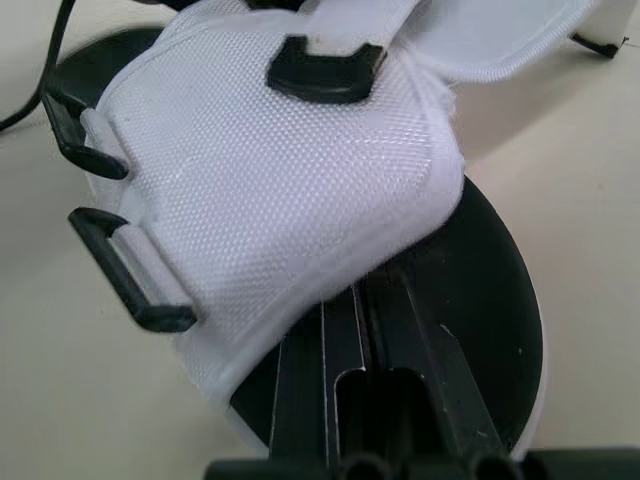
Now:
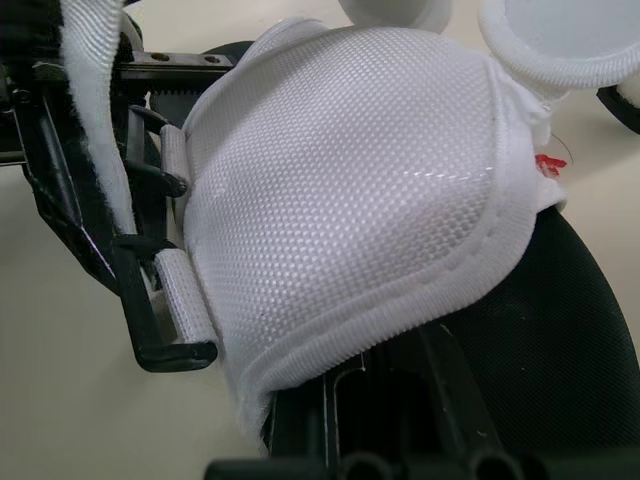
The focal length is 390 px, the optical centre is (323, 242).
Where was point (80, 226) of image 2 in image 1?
moved
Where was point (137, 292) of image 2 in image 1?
on the gripper
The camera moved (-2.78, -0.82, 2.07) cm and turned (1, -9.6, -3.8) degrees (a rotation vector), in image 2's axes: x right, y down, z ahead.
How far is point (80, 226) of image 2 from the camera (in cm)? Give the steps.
Match in image 1: it moved, so can't triangulate
Estimated depth ≈ 8.4 cm
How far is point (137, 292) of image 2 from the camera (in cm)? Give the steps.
Match in image 1: it moves with the camera, so can't triangulate
Estimated depth ≈ 8.1 cm
